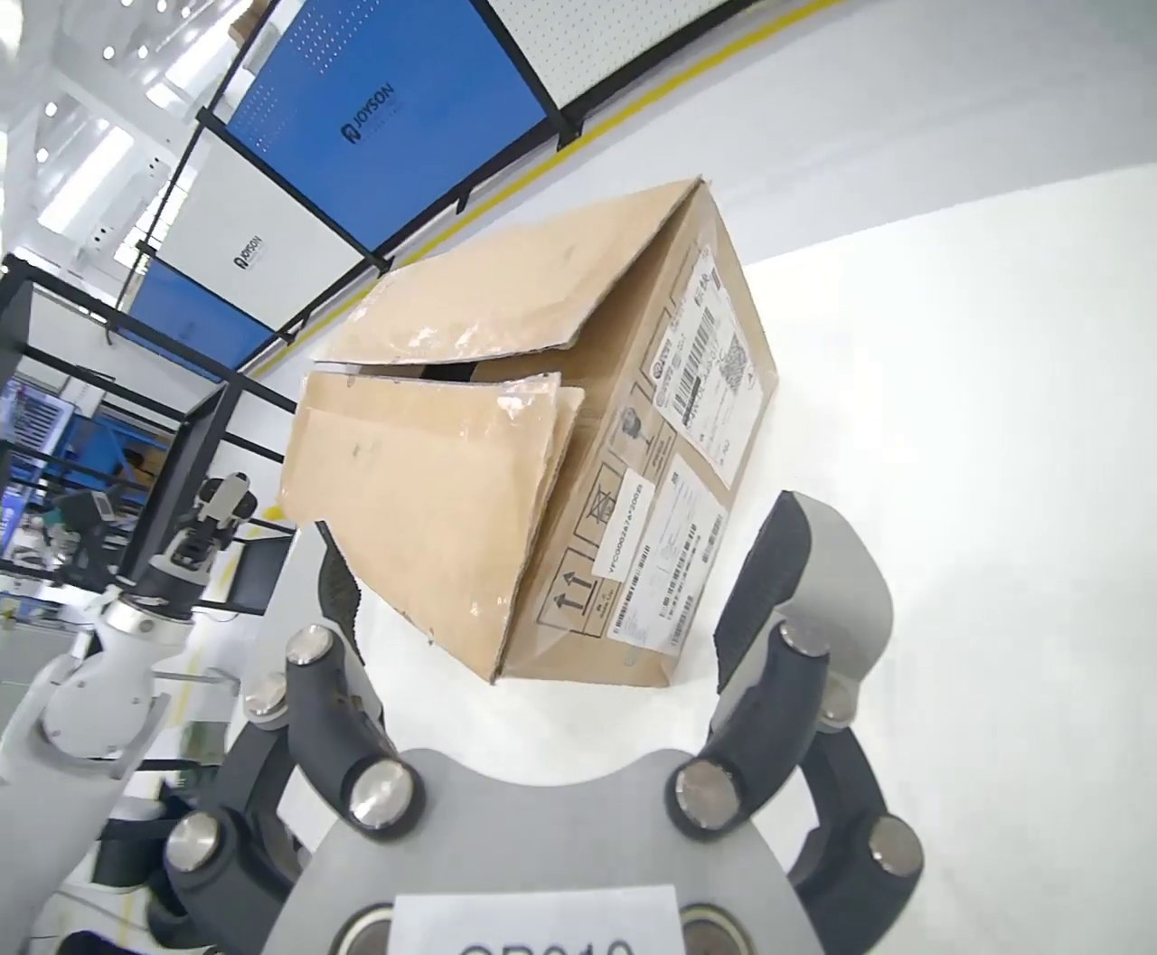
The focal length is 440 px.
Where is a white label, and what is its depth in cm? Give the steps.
Location: (681, 542)
Endpoints: (641, 647), (701, 480)
Size in pixels = sqrt((701 - 641)**2 + (647 - 480)**2) = 177 px
Real size ~ 10.2 cm
Distance from the camera = focal length * real size / size in pixels = 440 * 10.2 / 177 = 25.4 cm
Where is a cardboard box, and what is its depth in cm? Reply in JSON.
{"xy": [620, 422], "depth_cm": 19.5}
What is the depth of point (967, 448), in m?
0.234
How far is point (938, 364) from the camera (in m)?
0.257
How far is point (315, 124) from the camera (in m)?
1.986
